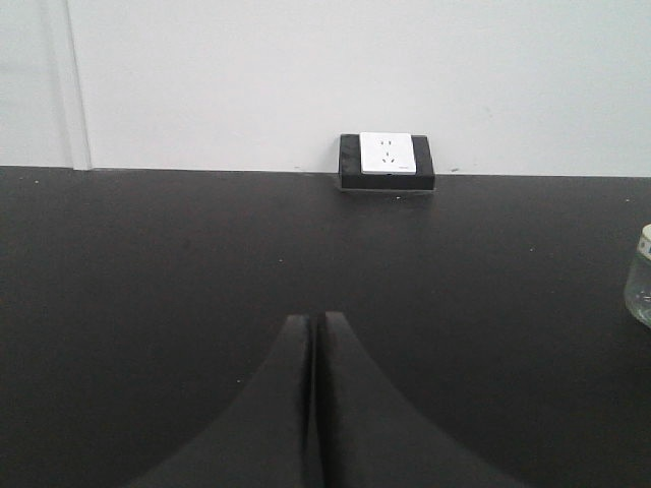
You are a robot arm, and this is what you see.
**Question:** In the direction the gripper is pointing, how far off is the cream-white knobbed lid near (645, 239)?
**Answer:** Along the gripper's pointing direction, the cream-white knobbed lid near (645, 239) lies ahead of the fingertips by 11.3 inches.

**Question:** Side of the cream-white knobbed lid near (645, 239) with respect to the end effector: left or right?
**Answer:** Measured against the claw, the cream-white knobbed lid near (645, 239) lies right.

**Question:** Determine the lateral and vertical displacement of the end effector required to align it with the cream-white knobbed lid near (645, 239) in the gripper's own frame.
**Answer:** The sideways and vertical offset from the gripper's axis to the cream-white knobbed lid near (645, 239) is 11.3 inches to the right and 3.9 inches down.

